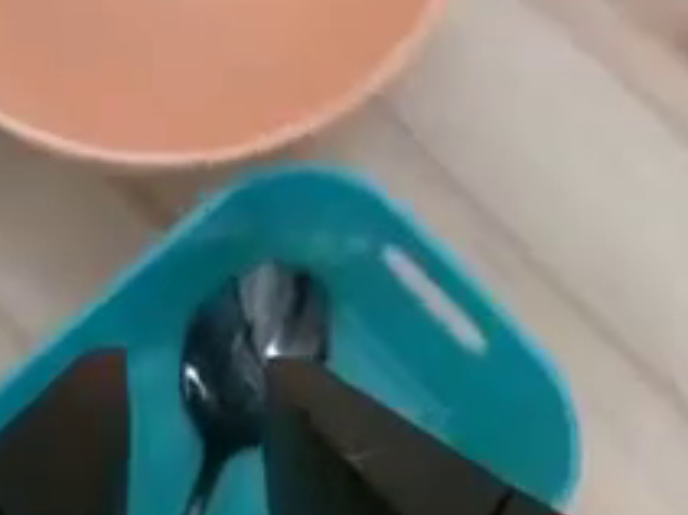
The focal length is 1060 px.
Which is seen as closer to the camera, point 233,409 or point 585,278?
point 233,409

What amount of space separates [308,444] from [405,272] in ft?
0.612

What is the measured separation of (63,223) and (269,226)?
69 millimetres

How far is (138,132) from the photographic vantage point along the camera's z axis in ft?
0.864

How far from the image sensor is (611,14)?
350 mm

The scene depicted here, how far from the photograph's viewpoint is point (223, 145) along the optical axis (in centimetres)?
24.3

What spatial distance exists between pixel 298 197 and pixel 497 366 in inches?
2.44

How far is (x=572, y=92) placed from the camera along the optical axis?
0.341 meters

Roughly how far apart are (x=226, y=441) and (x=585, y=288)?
11.5 centimetres

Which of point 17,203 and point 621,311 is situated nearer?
point 17,203

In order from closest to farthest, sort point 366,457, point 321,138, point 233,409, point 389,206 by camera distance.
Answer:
point 366,457 < point 389,206 < point 233,409 < point 321,138

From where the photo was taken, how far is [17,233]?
0.982 ft

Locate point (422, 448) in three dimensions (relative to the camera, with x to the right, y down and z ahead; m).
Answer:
(0.005, 0.015, 0.085)

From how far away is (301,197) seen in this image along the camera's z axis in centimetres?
26.4

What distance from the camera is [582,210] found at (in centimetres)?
33.4

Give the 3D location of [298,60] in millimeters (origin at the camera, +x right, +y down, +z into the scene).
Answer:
(-13, -54, 293)

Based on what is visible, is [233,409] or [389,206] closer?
[389,206]

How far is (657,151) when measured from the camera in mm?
342

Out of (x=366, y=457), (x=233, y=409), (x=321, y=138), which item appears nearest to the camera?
(x=366, y=457)

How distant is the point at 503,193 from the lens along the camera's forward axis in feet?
1.084

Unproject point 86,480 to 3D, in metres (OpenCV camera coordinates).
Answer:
(-0.018, 0.016, 0.074)

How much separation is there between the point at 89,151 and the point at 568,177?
0.159 meters

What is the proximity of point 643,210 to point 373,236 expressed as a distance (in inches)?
4.08
